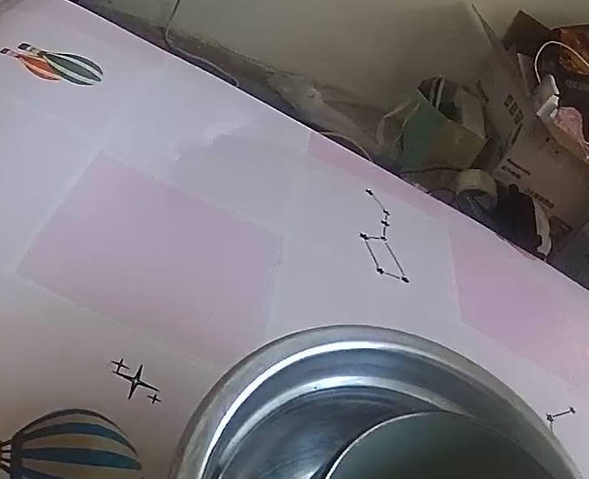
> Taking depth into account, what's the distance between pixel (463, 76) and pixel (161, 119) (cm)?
~148.5 centimeters
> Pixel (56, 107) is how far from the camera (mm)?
Estimated at 310 millimeters.
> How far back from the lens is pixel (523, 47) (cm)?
It's roughly 153.4 centimeters from the lens.
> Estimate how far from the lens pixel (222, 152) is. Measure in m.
The camera is 0.355 meters from pixel (222, 152).
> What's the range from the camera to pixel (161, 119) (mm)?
Estimated at 350 millimeters.
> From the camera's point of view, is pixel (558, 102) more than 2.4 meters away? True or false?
False
